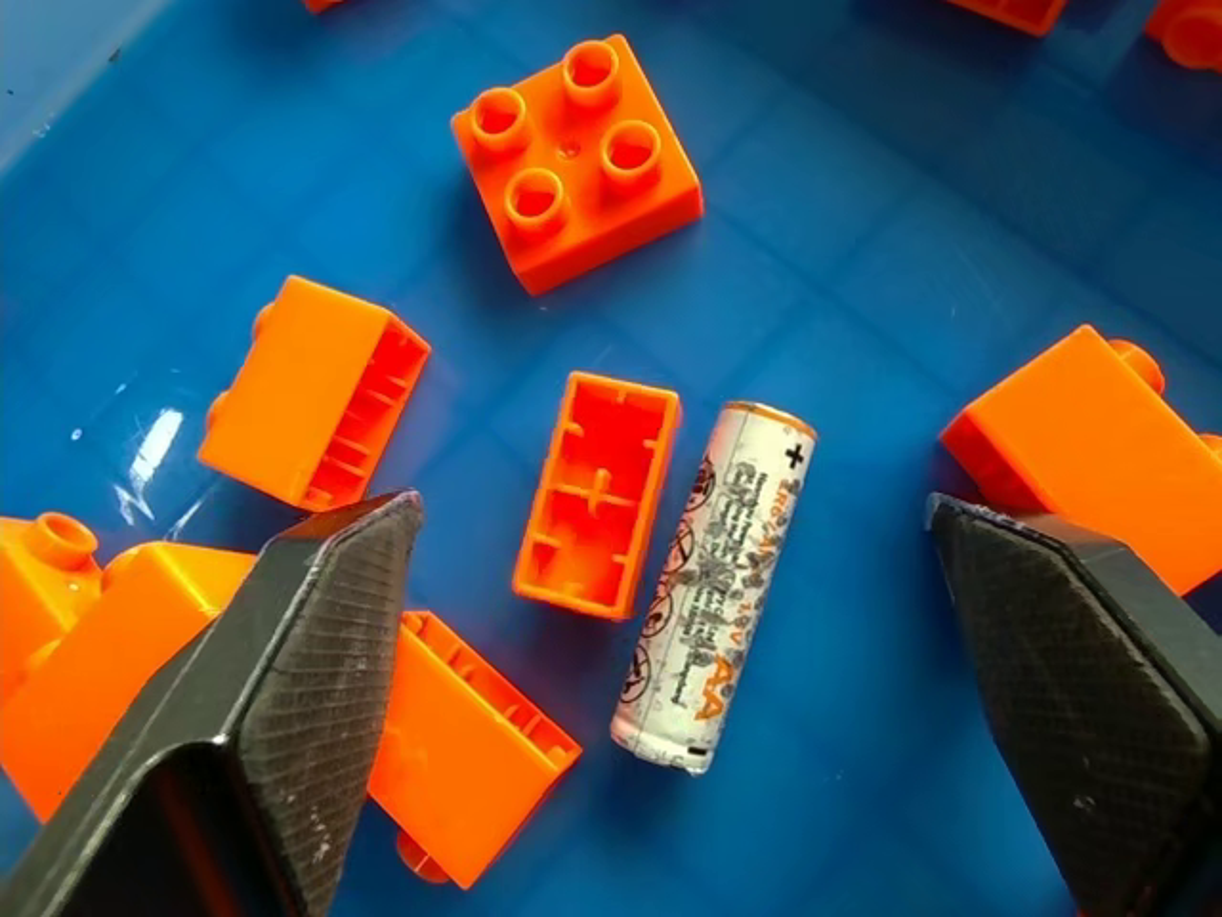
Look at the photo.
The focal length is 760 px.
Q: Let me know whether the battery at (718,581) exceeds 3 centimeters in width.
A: no
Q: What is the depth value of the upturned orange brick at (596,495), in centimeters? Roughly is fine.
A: Somewhere near 11 centimeters.
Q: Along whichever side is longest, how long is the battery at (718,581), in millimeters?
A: 47 millimeters end to end.
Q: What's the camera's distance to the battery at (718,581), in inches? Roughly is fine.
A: The camera is 4 inches from the battery at (718,581).
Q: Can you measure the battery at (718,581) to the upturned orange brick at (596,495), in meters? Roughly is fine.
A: That's roughly 0.02 meters.
